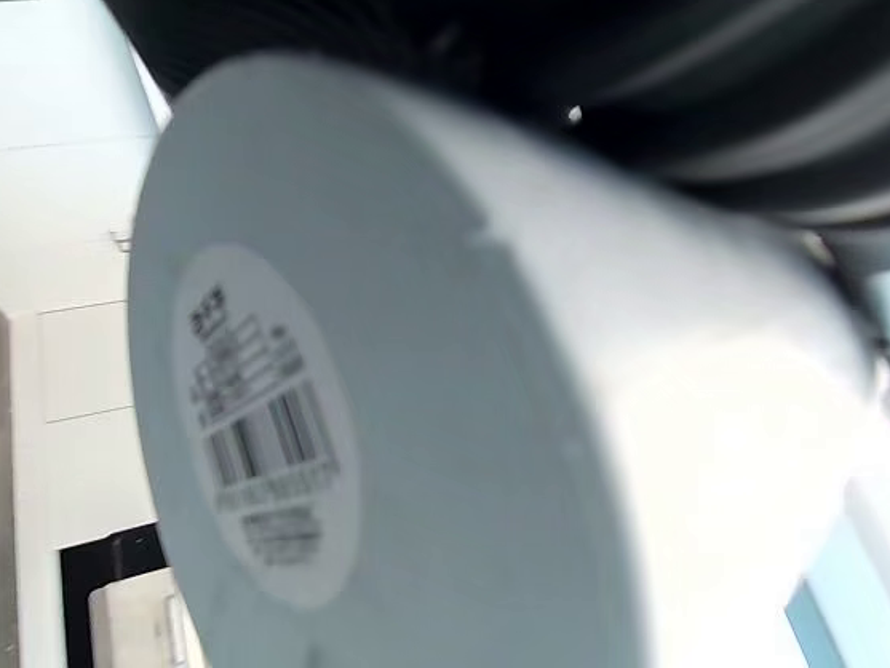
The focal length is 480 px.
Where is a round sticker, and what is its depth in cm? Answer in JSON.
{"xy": [261, 408], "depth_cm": 7.0}
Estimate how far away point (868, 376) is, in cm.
7.3
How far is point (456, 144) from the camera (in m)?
0.047
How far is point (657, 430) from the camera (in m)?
0.046
